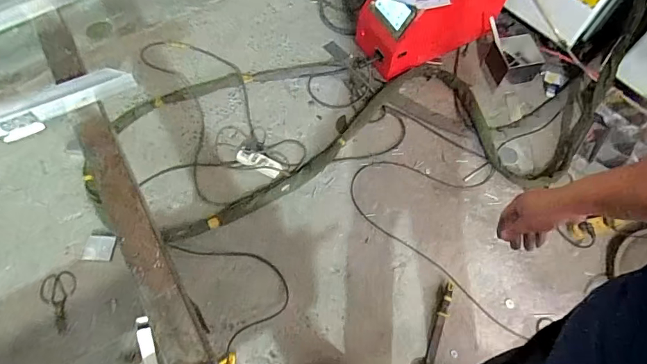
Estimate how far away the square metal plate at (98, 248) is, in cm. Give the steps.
Opposite edges: (83, 248), (115, 248)
Real span ≈ 10.4 cm
Apparent span = 115 − 83 = 32 px
Focal length ≈ 410 px
Distance = focal length × real span ÷ apparent span = 410 × 10.4 ÷ 32 = 133.2 cm
